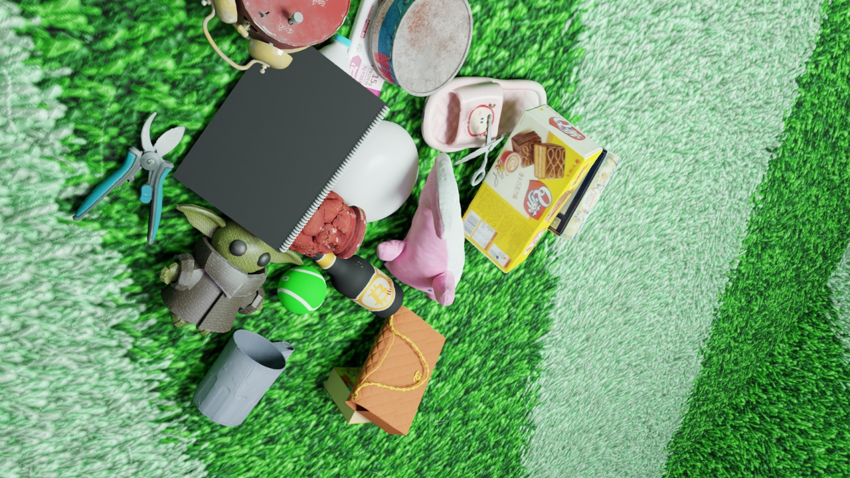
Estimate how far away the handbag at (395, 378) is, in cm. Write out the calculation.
Endpoints: (422, 319), (373, 423)
Real size ≈ 17.9 cm
Size in pixels = sqrt((422 - 373)^2 + (423 - 319)^2) = 115 px
Focal length ≈ 610 px
Depth = focal length * real size / size in pixels = 610 * 17.9 / 115 = 94.9 cm
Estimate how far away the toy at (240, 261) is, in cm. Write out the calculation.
Endpoints: (180, 204), (301, 264)
Real size ≈ 16.4 cm
Size in pixels = sqrt((301 - 180)^2 + (264 - 204)^2) = 135 px
Depth = focal length * real size / size in pixels = 610 * 16.4 / 135 = 74.1 cm
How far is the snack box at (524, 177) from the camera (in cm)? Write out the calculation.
Endpoints: (569, 121), (481, 252)
Real size ≈ 22.9 cm
Size in pixels = sqrt((569 - 481)^2 + (252 - 121)^2) = 158 px
Depth = focal length * real size / size in pixels = 610 * 22.9 / 158 = 88.4 cm
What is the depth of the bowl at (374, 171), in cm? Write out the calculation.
Endpoints: (405, 129), (347, 204)
Real size ≈ 12.7 cm
Size in pixels = sqrt((405 - 347)^2 + (204 - 129)^2) = 95 px
Depth = focal length * real size / size in pixels = 610 * 12.7 / 95 = 81.5 cm
